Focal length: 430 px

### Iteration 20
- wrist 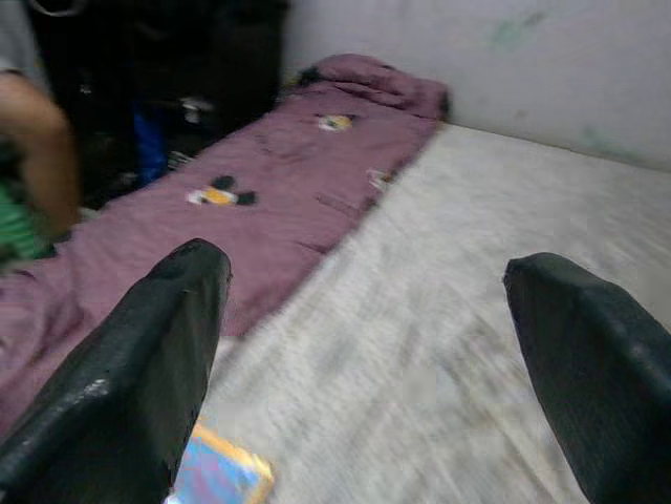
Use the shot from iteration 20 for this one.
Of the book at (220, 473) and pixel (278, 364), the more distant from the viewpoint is pixel (278, 364).
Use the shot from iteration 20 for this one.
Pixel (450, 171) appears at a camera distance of 103 centimeters.

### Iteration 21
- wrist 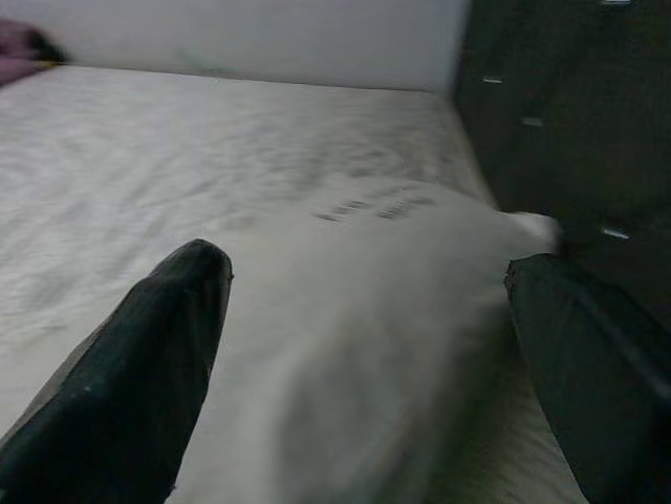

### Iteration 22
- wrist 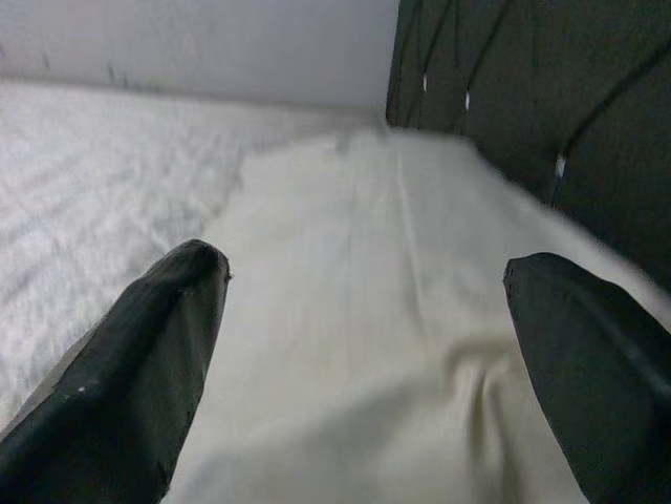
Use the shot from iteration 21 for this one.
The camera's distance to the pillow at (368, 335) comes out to 32 centimeters.
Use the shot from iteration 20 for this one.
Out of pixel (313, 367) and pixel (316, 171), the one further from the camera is pixel (316, 171).
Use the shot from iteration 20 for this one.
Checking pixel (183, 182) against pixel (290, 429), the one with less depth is pixel (290, 429).
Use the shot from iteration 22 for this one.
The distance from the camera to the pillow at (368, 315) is 22 centimeters.
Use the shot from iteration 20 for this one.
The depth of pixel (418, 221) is 84 centimeters.
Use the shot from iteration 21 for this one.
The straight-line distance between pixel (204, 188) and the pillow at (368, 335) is 57 centimeters.
